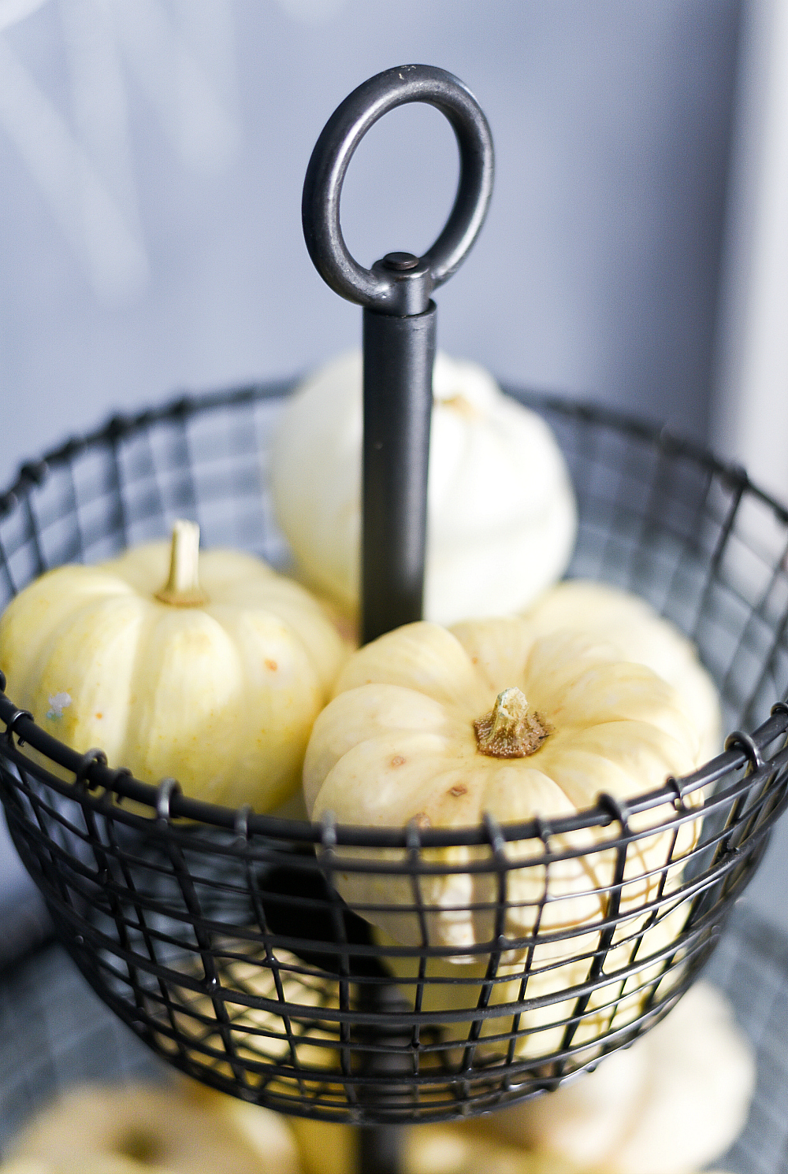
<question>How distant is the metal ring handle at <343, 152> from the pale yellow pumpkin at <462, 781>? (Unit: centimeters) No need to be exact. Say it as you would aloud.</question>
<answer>thirteen centimetres</answer>
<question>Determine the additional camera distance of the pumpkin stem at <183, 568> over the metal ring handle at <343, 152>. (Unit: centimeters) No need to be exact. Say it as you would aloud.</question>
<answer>seven centimetres</answer>
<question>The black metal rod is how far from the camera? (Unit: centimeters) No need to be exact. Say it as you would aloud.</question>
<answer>thirty-four centimetres</answer>
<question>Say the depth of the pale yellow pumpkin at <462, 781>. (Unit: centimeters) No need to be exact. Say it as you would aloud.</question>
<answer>thirty-one centimetres</answer>
